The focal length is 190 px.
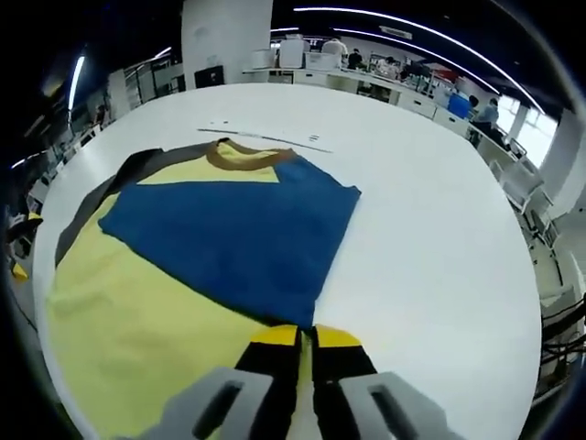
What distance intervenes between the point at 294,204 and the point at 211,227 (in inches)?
2.96

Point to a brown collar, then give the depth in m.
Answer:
(247, 154), 0.234 m

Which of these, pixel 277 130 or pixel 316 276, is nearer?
pixel 316 276

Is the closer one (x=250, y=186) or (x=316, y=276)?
(x=316, y=276)

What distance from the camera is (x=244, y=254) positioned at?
5.48 inches

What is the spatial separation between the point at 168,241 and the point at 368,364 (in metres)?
0.18

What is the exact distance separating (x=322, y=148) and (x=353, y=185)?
0.326 ft

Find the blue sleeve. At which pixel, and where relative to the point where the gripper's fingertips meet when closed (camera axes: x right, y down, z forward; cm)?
[238,229], offset (-6.4, -5.9, 2.4)

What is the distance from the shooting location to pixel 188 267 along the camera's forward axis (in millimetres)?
132

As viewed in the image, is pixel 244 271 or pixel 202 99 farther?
pixel 202 99

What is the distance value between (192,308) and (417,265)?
0.622 ft

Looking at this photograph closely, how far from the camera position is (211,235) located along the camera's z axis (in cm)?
14.7

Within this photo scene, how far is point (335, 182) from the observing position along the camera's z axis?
20.3 cm

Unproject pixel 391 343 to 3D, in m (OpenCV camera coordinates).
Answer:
(0.063, 0.078, 0.112)

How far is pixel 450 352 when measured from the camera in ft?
0.33

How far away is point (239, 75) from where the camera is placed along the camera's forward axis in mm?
1766

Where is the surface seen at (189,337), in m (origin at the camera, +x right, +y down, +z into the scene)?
(-0.078, 0.071, 0.103)

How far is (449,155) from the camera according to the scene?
1.126 feet

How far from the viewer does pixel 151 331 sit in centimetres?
9.9
